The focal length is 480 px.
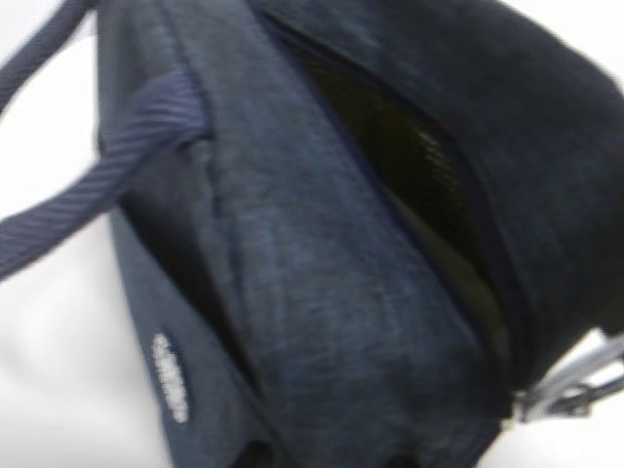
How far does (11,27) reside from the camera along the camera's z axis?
1.034 ft

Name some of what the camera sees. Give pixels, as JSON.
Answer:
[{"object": "bag", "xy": [322, 292]}]
